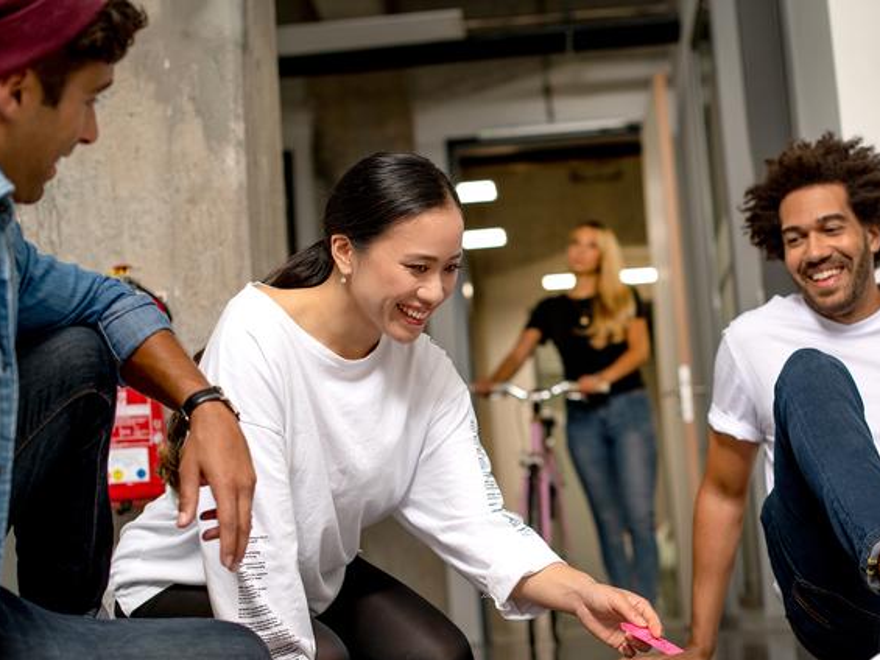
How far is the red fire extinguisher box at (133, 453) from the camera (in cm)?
322.1
